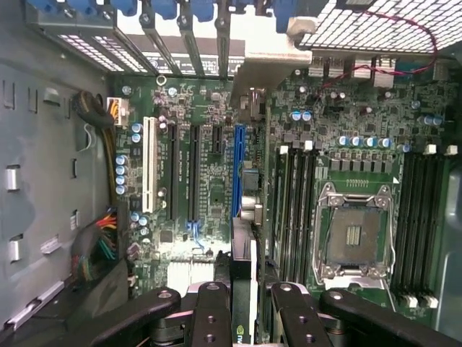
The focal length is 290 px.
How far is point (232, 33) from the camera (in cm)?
15.8
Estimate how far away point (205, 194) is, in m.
0.271
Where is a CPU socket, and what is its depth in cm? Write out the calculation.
Location: (354, 252)
Opposite edges: (353, 193), (353, 283)
Size in the image = 283 - 193 = 90 px
Actual size ≈ 8.7 cm
Depth = focal length * actual size / size in the image = 290 * 8.7 / 90 = 28.0 cm
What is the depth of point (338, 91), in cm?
26.3
